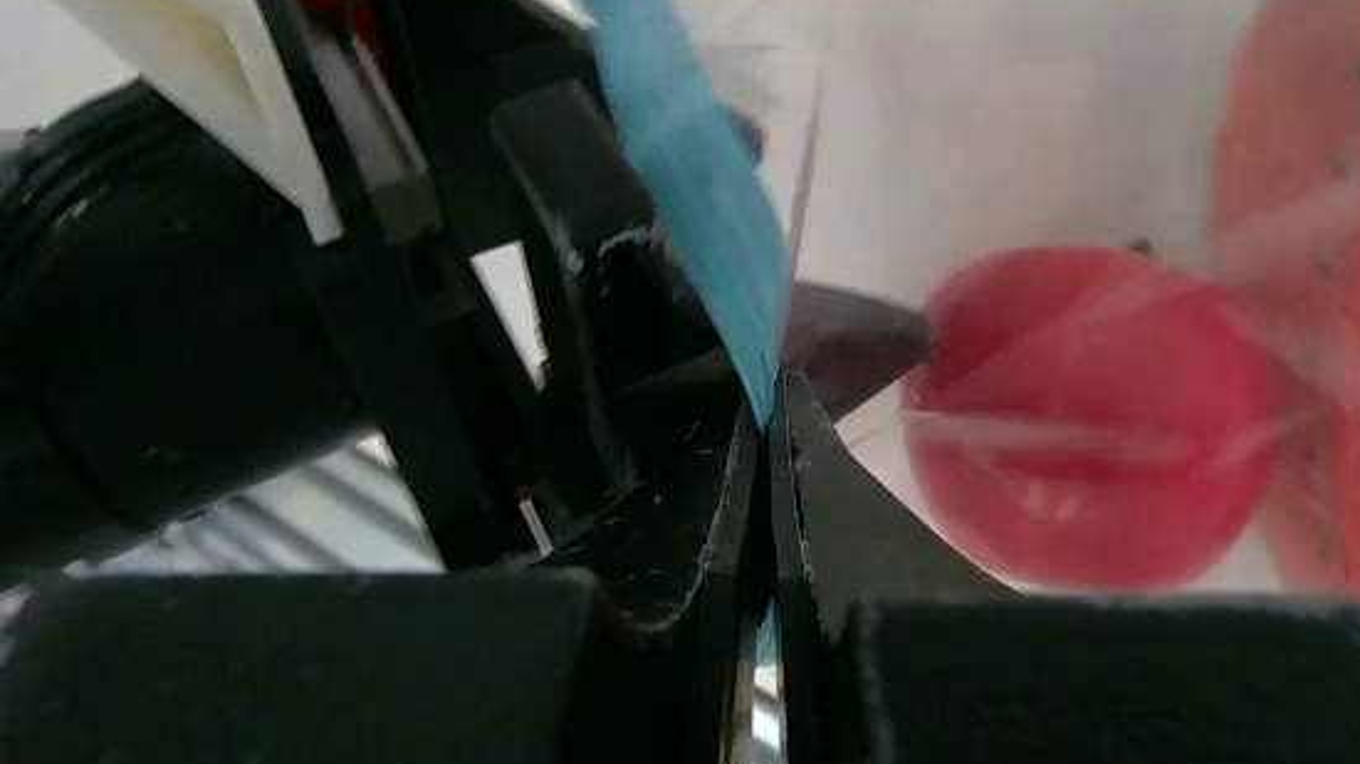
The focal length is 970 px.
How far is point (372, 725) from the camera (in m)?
0.031
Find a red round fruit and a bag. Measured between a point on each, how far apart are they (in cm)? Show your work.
Red round fruit: at (1091, 401), depth ≈ 27.0 cm
Bag: at (1190, 110), depth ≈ 26.5 cm
Offset in the image plane ≈ 8.5 cm
Depth offset = 27.0 − 26.5 = 0.5 cm
Straight-line distance = √(offset in the image plane² + depth offset²) = √(8.5² + 0.5²) = 8.5 cm
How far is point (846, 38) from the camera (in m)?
0.315
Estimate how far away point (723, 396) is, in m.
0.126
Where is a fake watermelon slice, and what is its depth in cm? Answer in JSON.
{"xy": [1331, 72], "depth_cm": 24.9}
